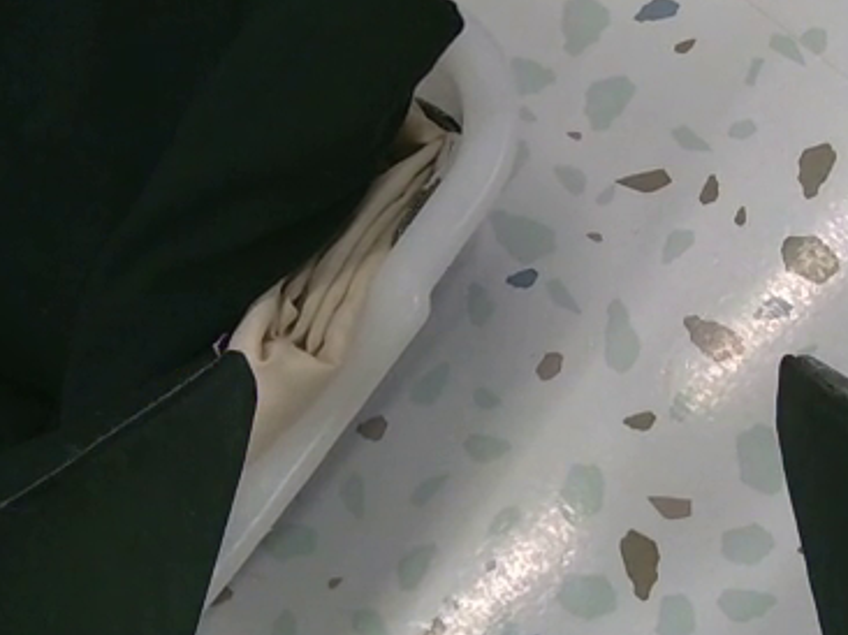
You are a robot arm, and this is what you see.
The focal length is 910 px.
- The white tray near 466,86, left of the hand or right of it?
- Left
- How far forward along the gripper's axis does the white tray near 466,86 sit relative to the gripper's fingertips?
- 0.092 metres
